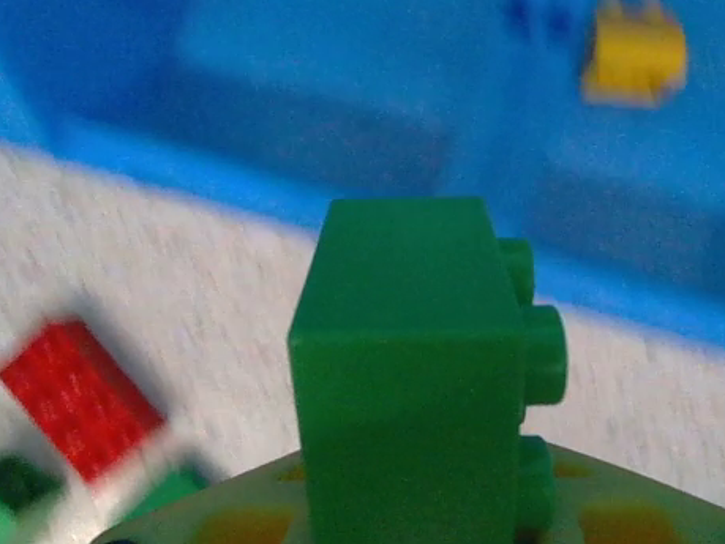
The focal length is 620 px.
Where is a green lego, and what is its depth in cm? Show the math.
Location: (422, 343)
Opposite edges: (297, 407), (525, 407)
Apparent size = 525 − 297 = 228 px
Real size ≈ 1.9 cm
Depth = focal length × real size / apparent size = 620 × 1.9 / 228 = 5.2 cm
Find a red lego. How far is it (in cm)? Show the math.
Location: (63, 378)
Opposite edges: (31, 340), (126, 452)
Apparent size = √((126 − 31)² + (452 − 340)²) = 147 px
Real size ≈ 5.9 cm
Depth = focal length × real size / apparent size = 620 × 5.9 / 147 = 24.9 cm
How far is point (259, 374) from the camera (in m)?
0.26
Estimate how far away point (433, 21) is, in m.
0.26
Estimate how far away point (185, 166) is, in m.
0.20
